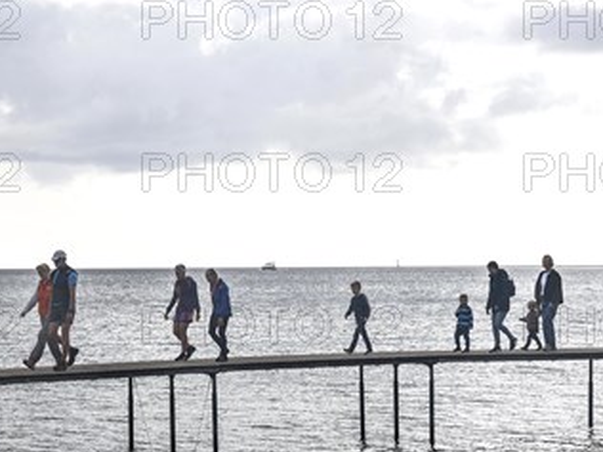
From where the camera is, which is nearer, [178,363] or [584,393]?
[178,363]

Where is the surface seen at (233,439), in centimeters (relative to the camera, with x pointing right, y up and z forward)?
(-194, -611, 4143)

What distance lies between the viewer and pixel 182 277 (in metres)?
29.5

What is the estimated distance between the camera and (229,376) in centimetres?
6601

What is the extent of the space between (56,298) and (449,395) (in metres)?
31.8

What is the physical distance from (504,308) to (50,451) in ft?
42.4

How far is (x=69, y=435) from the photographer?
42646 mm

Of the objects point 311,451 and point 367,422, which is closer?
point 311,451

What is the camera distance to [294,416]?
48.3 metres

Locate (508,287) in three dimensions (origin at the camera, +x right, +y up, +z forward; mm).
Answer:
(4955, -1463, 34667)

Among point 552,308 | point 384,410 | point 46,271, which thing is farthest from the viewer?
point 384,410

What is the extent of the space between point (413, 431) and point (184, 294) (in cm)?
1568

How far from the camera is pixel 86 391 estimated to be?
2269 inches

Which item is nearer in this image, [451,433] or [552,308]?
[552,308]

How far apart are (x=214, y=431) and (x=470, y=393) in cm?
2260

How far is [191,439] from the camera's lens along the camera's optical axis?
42452mm

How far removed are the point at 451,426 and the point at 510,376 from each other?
74.3 feet

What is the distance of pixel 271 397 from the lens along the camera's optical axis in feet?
182

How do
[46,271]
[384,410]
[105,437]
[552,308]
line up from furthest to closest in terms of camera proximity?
[384,410] → [105,437] → [552,308] → [46,271]

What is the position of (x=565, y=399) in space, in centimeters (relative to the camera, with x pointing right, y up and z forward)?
(1007, -662, 5505)

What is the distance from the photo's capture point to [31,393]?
57.6 meters

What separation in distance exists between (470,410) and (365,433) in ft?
30.9

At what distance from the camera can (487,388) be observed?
6050 centimetres
